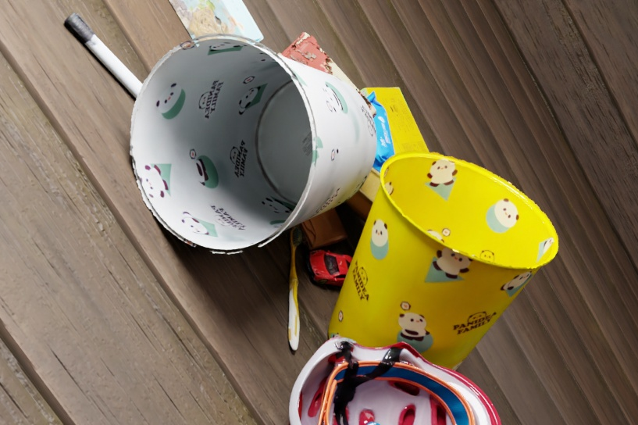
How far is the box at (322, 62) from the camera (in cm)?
111.1
